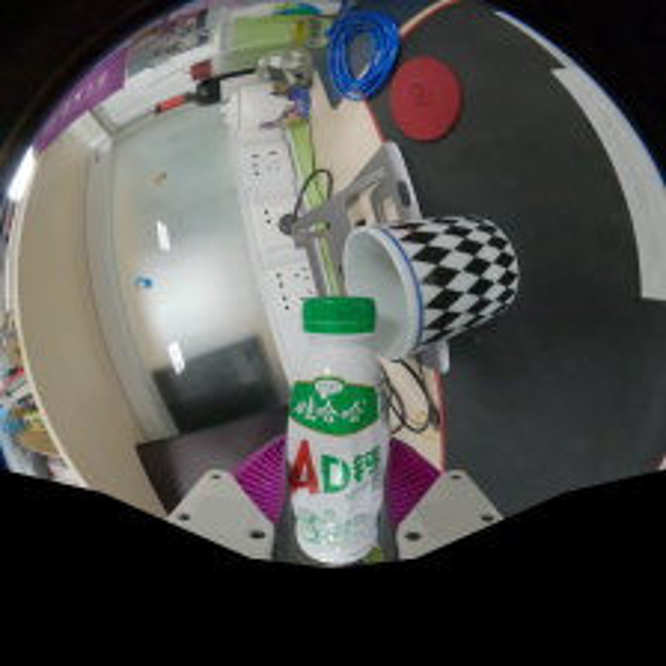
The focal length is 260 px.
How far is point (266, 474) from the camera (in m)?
0.10
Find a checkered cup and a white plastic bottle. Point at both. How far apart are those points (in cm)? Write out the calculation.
Checkered cup: pixel (432, 280), depth ≈ 11.6 cm
White plastic bottle: pixel (337, 435), depth ≈ 9.7 cm
Offset in the image plane ≈ 8.0 cm
Depth offset = 11.6 - 9.7 = 1.9 cm
Total distance = √(offset in the image plane² + depth offset²) = √(8.0² + 1.9²) = 8.2 cm
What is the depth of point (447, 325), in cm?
13.1
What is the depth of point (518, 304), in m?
0.15
